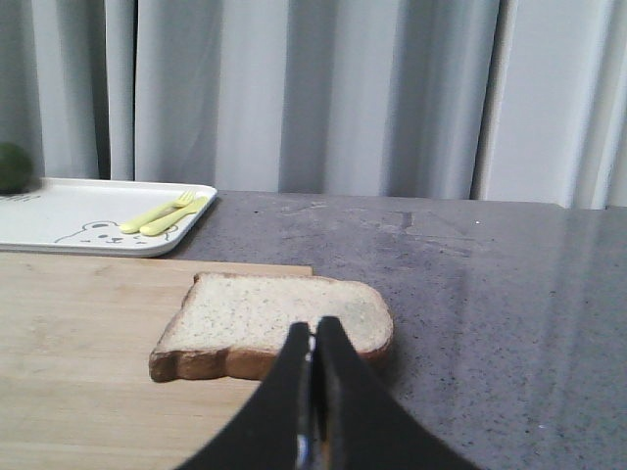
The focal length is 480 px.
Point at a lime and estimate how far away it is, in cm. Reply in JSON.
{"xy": [16, 164], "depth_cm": 64.6}
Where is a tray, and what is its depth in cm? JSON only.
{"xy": [69, 215], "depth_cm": 57.7}
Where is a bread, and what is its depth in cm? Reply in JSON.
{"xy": [229, 327], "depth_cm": 29.0}
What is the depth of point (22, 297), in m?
0.350
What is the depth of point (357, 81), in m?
0.728
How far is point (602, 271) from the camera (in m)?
0.484
